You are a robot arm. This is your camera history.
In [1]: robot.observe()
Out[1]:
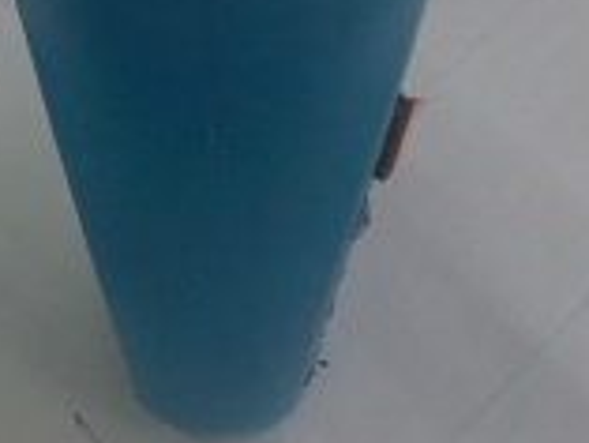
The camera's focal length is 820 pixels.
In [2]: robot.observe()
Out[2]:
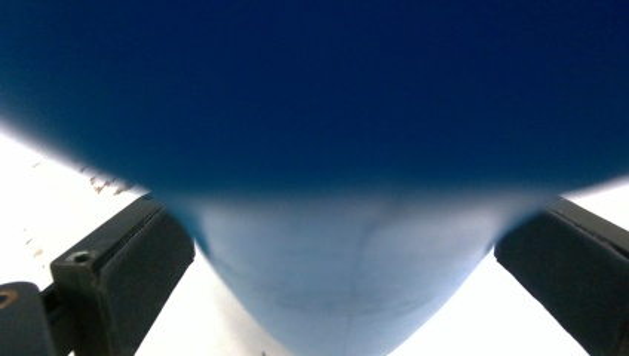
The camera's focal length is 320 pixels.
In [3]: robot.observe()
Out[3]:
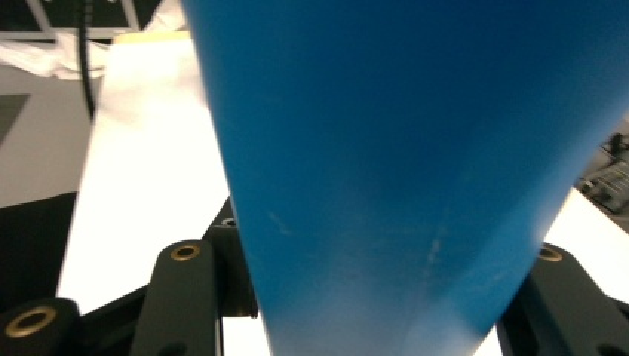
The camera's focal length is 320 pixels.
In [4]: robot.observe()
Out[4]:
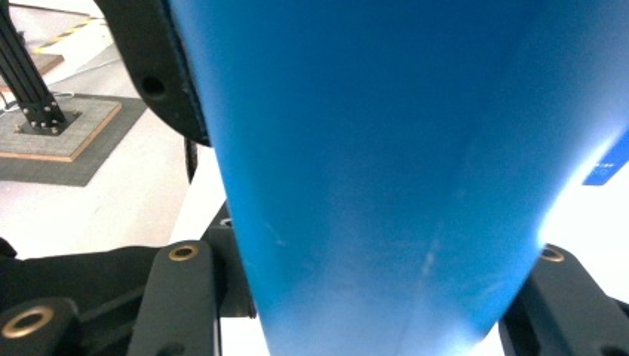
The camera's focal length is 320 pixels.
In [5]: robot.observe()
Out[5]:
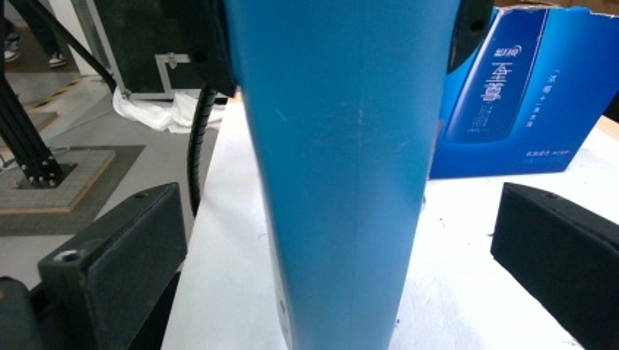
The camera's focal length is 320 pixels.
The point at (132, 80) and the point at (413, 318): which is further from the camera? The point at (132, 80).
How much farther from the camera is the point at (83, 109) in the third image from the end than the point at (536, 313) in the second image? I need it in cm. 130.7 cm.
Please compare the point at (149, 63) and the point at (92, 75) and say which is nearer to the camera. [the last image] The point at (149, 63).
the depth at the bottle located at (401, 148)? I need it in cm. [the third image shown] 3.9 cm.
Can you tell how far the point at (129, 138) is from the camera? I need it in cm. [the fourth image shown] 136.0 cm.
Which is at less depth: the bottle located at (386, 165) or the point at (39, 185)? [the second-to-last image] The bottle located at (386, 165).
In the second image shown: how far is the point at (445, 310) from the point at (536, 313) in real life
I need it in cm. 4.0 cm.
